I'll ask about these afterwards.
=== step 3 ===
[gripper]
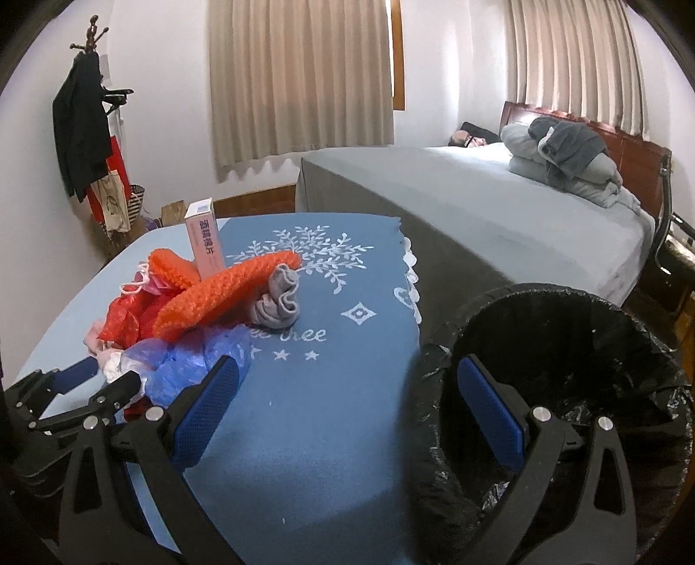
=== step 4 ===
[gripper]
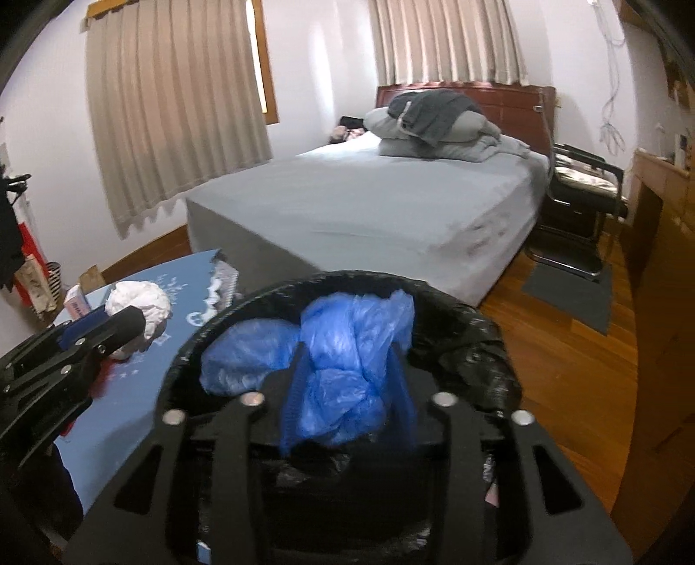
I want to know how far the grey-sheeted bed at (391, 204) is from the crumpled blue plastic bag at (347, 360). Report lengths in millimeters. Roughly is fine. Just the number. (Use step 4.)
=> 644
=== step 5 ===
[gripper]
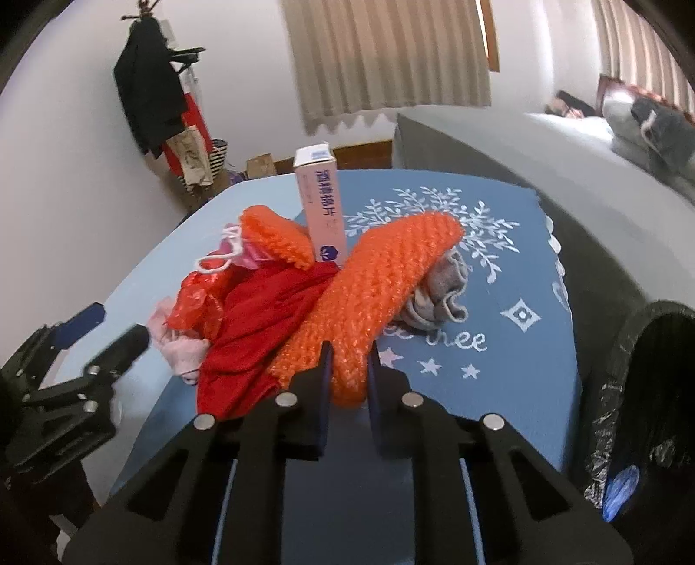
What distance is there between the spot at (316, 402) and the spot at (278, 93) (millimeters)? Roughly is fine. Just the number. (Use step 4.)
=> 2823
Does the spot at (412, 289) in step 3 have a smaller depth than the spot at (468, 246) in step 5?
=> no
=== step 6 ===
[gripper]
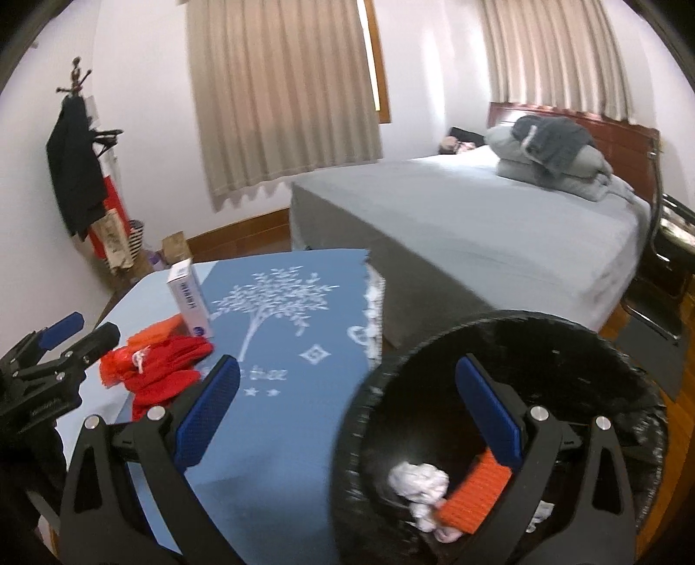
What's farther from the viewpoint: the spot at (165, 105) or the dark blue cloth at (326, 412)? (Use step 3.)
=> spot at (165, 105)
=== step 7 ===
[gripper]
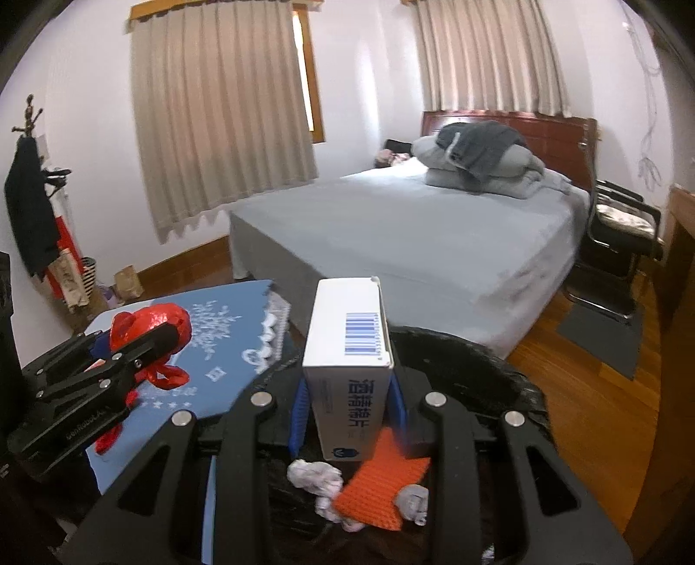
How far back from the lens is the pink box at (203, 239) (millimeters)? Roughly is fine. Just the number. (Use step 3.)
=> 252
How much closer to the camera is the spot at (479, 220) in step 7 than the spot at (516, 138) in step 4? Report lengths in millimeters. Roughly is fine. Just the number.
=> 657
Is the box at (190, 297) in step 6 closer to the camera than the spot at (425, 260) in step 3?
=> yes
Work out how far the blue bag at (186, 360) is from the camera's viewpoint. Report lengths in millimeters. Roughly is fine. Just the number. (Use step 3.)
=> 163
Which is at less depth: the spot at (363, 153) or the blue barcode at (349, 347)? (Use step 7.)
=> blue barcode at (349, 347)
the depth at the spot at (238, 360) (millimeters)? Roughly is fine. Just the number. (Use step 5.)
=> 156
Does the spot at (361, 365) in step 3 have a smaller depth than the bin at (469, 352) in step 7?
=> yes
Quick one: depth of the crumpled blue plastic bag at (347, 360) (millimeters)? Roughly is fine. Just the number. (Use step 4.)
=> 114
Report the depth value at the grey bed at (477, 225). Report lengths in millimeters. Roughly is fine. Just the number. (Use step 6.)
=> 651
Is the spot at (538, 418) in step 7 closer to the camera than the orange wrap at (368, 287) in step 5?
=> no
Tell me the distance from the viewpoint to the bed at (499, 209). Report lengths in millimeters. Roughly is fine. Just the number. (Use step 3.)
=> 631
